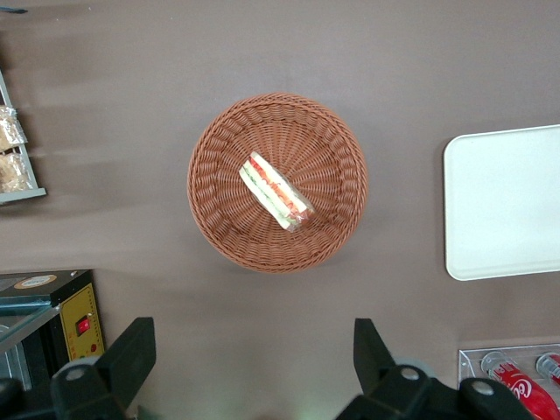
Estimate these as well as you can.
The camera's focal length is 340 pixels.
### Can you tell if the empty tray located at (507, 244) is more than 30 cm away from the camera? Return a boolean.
true

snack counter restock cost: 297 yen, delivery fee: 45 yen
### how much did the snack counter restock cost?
the restock cost 297 yen.

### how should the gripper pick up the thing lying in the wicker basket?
grip it gently across its narrow side so the soft filling doesn't get squashed.

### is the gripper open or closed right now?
it's open, with a wide gap between the two black fingers.

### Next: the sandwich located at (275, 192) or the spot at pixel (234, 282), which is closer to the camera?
The sandwich located at (275, 192) is the nearer one.

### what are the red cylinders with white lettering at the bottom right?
soda cans

